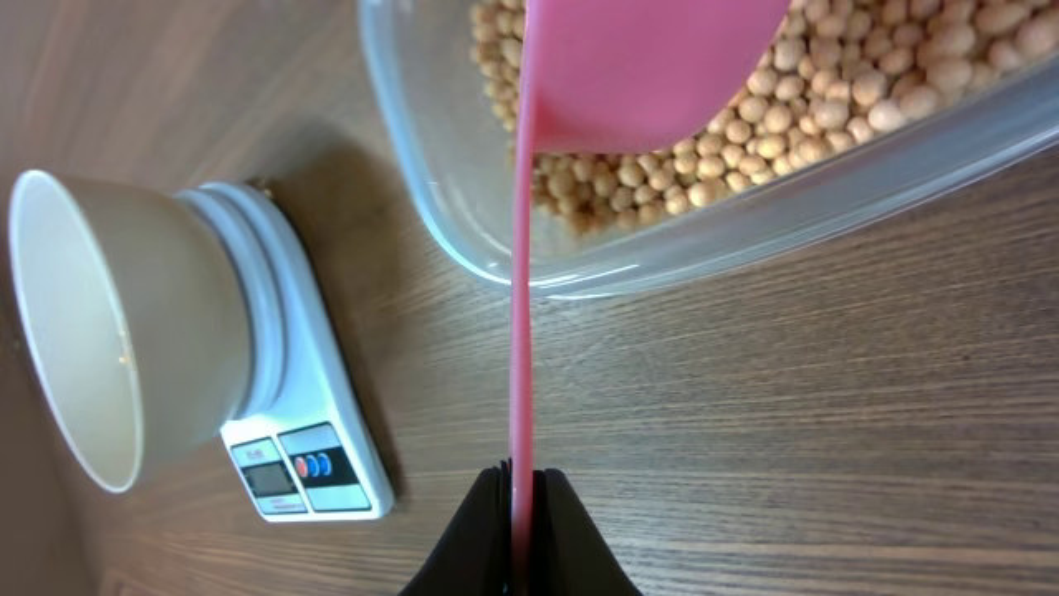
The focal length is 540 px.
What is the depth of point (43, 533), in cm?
80.4
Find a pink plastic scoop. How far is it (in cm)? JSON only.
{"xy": [641, 98], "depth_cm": 9.3}
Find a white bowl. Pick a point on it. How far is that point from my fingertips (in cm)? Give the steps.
Where the fingertips would meet: at (522, 494), depth ~ 9.5 cm
White bowl: at (126, 282), depth ~ 22.5 cm
Forward = object depth - fingertip depth = 22.5 - 9.5 = 13.0 cm
Right of the fingertips ~ -16.8 cm
Down from the fingertips ~ -4.1 cm
Straight-line distance = sqrt(forward**2 + right**2 + down**2) = sqrt(13.0**2 + (-16.8)**2 + (-4.1)**2) = 21.6 cm
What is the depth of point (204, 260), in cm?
26.6
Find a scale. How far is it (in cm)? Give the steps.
Location: (300, 446)
Edge pixels: (205, 185), (328, 521)
Span in the image = sqrt((328 - 205)**2 + (521 - 185)**2) = 358 px
Actual span ~ 21.2 cm
Depth = focal length * actual span / span in the image = 540 * 21.2 / 358 = 32.0 cm
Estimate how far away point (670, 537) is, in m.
0.203
